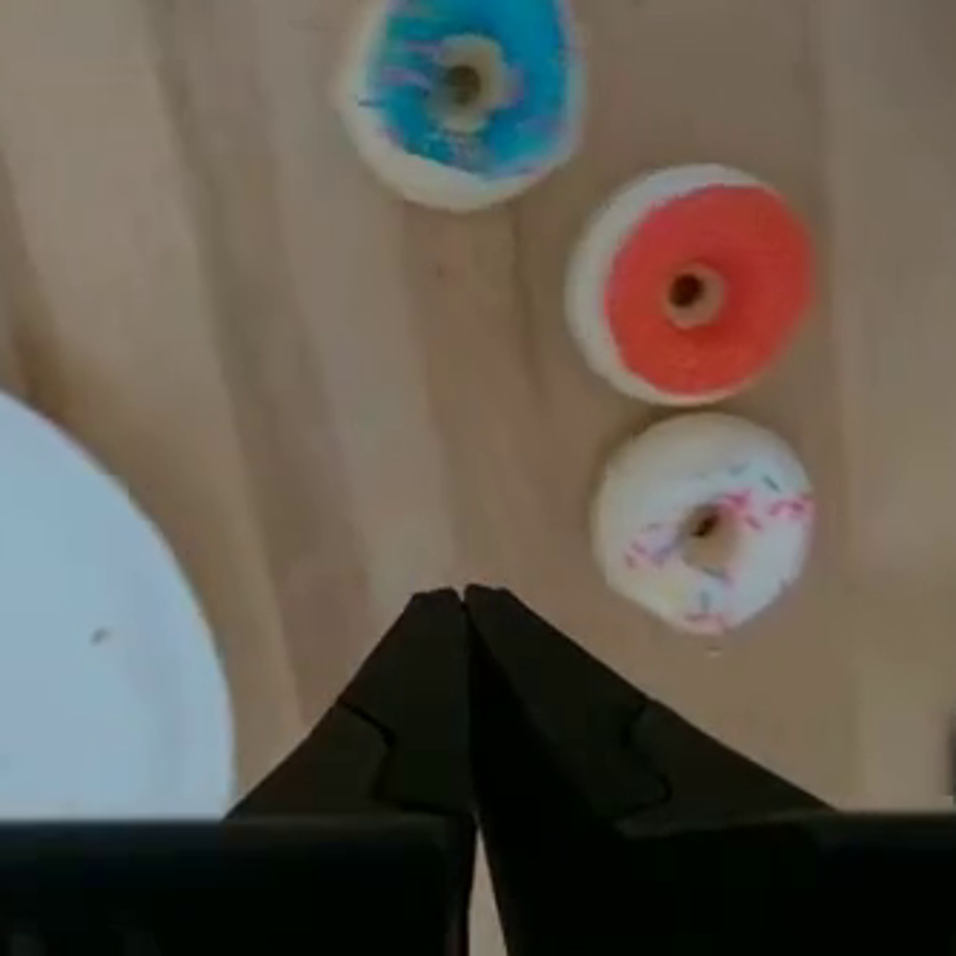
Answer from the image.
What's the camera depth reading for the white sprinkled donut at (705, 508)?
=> 208 millimetres
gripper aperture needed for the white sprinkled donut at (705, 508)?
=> 46 millimetres
